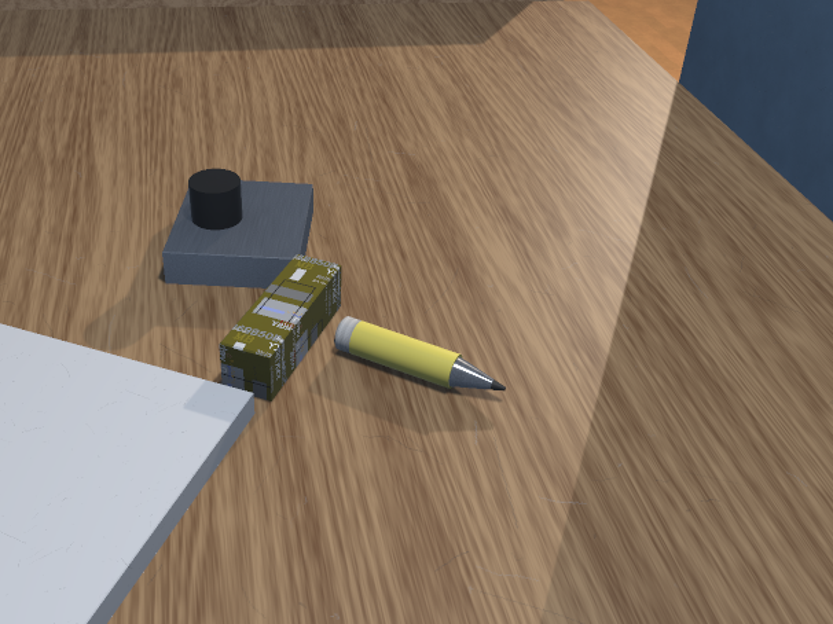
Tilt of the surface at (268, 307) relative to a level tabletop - 0°
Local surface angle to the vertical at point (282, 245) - 90°
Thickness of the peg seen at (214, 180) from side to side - 2.9 cm
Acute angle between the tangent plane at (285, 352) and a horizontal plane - 89°
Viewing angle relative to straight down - 54°
